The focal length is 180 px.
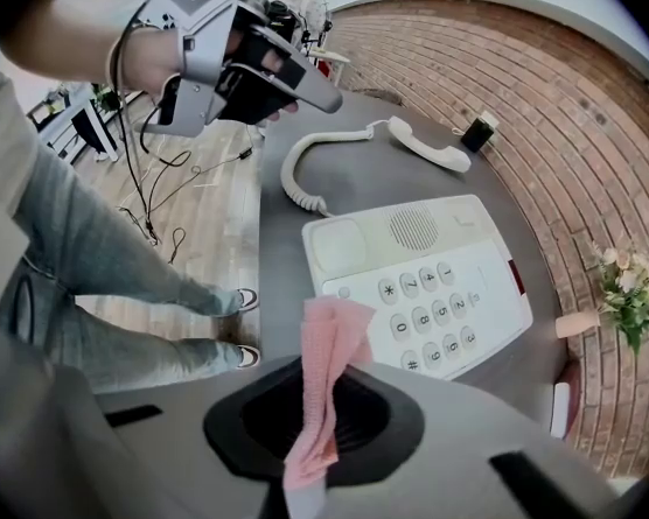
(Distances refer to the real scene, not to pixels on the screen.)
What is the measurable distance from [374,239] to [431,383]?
11.3cm

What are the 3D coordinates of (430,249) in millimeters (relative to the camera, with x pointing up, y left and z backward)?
(10, -95, -145)

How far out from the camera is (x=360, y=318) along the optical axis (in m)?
0.092

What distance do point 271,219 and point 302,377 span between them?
147 millimetres

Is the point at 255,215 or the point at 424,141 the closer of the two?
the point at 424,141

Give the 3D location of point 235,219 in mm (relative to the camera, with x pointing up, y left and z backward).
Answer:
(251, 551, -1005)

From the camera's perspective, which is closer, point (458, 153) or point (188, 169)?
point (458, 153)

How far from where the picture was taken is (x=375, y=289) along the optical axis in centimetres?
13.3

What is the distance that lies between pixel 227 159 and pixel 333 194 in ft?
4.849

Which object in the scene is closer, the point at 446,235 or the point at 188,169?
the point at 446,235

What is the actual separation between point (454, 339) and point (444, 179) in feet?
1.097

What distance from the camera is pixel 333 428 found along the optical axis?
0.252ft

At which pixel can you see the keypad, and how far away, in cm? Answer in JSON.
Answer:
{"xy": [428, 313], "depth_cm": 12.4}

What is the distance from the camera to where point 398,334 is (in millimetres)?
119

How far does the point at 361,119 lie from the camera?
0.343 meters

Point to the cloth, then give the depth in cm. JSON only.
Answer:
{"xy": [326, 365], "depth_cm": 8.0}

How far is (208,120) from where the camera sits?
0.109 metres

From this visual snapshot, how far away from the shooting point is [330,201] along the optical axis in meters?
0.204

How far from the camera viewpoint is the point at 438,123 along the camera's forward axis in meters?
0.536
